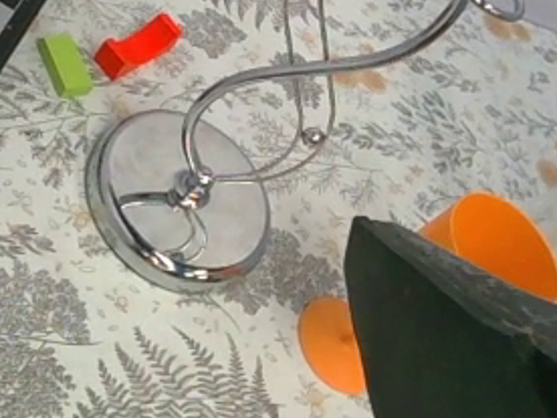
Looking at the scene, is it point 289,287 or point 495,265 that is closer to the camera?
point 495,265

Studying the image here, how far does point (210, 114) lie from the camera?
0.72 meters

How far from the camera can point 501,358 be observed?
98mm

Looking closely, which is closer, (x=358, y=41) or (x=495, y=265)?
(x=495, y=265)

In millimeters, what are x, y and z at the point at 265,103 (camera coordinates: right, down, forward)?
(-14, -91, 761)

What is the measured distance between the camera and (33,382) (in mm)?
521

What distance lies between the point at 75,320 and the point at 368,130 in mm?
367

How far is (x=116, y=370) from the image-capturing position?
55.8cm

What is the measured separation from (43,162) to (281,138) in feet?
0.75

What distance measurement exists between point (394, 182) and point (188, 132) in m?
0.28

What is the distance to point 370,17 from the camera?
0.92m

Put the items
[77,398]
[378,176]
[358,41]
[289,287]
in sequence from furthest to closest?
[358,41], [378,176], [289,287], [77,398]

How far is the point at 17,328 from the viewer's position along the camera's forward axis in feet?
1.74

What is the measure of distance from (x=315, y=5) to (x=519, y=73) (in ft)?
0.90

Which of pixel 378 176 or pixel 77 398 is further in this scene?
pixel 378 176

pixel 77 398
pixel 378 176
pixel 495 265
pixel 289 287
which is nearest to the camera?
pixel 77 398

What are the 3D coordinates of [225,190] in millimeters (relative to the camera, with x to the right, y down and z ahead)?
(-42, -14, 654)

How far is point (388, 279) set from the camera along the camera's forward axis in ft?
0.44

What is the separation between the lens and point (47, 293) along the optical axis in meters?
0.56

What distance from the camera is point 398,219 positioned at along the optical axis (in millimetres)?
784

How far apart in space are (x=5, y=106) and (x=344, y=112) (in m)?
0.33

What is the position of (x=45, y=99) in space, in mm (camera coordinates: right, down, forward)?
(-174, -81, 625)

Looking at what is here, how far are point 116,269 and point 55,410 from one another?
111 mm
